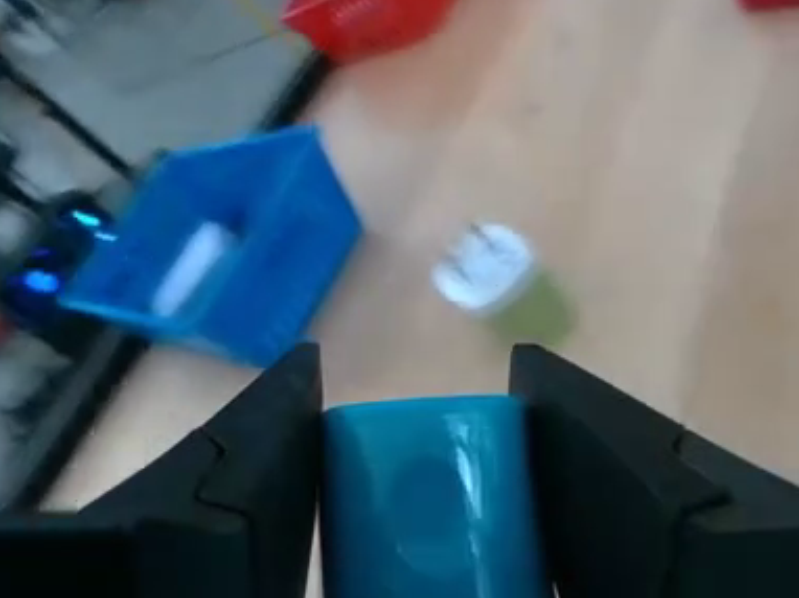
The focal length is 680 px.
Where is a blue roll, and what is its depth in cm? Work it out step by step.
Location: (431, 492)
Edges: (322, 516), (535, 505)
Apparent size = sqrt((535 - 322)^2 + (516 - 505)^2) = 213 px
True size ≈ 2.6 cm
Depth = focal length * true size / apparent size = 680 * 2.6 / 213 = 8.3 cm
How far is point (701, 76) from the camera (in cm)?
26.2
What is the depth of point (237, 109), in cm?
301.6
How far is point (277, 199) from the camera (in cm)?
29.1
